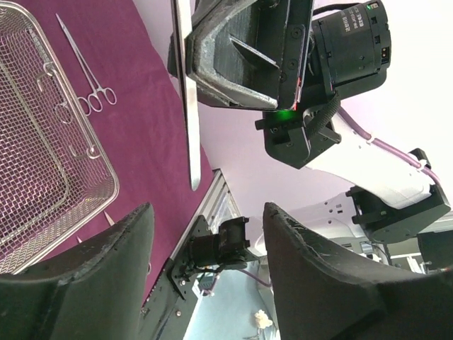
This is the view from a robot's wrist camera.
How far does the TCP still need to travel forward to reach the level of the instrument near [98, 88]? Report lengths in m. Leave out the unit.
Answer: 0.357
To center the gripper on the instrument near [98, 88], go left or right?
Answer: left
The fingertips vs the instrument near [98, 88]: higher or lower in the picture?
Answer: lower
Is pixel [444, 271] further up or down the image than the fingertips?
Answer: down
